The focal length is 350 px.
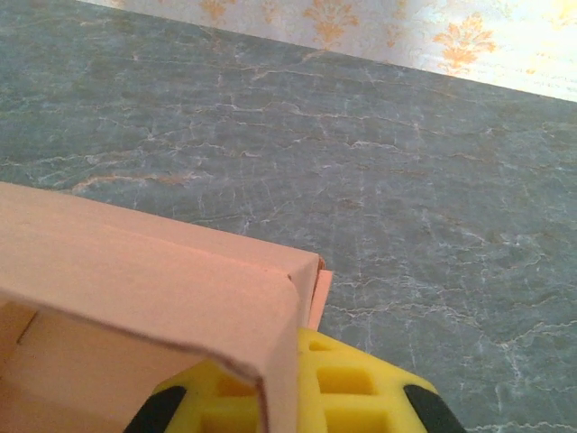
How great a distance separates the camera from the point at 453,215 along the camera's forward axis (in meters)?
0.254

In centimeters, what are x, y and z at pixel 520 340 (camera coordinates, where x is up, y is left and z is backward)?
(-7.1, -12.9, -19.7)

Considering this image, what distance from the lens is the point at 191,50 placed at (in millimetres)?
395

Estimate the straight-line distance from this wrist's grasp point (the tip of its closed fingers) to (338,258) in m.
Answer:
0.136

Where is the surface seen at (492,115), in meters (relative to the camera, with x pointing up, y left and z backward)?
(0.096, -0.195, -0.339)

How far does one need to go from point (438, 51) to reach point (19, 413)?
1.442 feet

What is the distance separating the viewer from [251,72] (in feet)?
1.210

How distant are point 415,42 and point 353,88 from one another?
3.52 inches

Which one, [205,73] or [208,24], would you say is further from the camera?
[208,24]

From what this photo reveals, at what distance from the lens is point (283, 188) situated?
0.263m

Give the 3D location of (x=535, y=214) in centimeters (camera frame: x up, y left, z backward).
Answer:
(0.0, -18.0, -25.8)

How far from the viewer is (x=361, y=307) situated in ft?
0.675

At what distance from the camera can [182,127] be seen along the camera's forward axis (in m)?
0.304

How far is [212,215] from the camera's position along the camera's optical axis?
24.4 centimetres

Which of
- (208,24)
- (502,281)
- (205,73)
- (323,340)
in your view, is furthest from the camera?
(208,24)

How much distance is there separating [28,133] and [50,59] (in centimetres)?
12.9

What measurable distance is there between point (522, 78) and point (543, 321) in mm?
274

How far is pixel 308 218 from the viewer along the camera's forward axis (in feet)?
0.808

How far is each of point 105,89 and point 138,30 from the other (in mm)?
132

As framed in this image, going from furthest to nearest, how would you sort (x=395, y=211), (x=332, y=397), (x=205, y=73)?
(x=205, y=73), (x=395, y=211), (x=332, y=397)

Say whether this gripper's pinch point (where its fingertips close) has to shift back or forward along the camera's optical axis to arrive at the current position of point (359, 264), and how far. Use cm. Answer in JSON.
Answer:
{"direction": "forward", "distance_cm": 13.1}

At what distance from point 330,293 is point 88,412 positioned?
0.135m

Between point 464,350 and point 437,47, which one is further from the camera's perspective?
point 437,47

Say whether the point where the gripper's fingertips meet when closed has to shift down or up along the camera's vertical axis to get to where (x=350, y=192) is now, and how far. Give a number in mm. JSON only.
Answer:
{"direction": "up", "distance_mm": 51}

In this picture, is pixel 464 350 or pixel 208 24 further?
pixel 208 24

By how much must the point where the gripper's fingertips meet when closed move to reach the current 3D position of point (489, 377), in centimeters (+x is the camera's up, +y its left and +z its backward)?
(-5.1, -10.3, -9.0)

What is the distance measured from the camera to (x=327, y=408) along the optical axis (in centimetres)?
5.8
